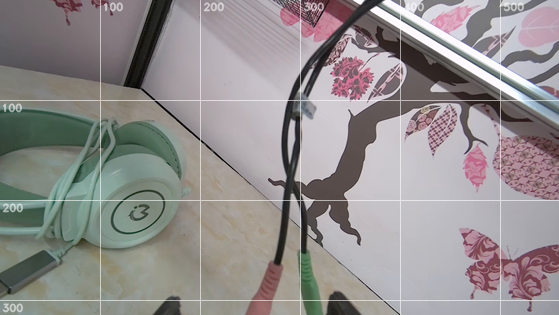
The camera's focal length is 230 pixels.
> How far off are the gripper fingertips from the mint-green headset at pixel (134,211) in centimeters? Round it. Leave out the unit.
17
